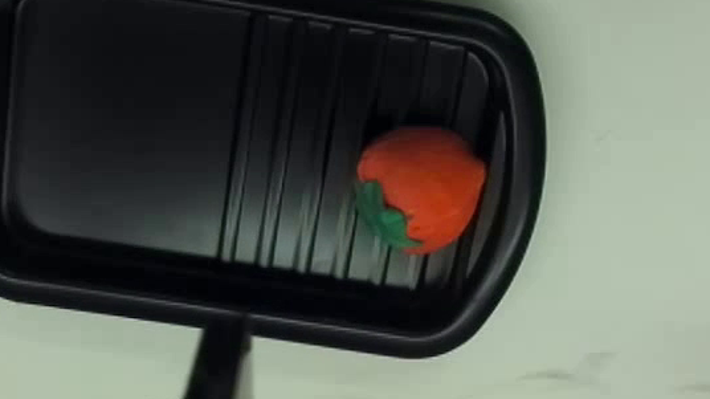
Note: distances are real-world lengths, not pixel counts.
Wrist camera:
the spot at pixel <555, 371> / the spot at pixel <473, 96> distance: 14 centimeters
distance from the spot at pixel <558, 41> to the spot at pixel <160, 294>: 20 centimeters
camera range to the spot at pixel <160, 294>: 43 centimeters
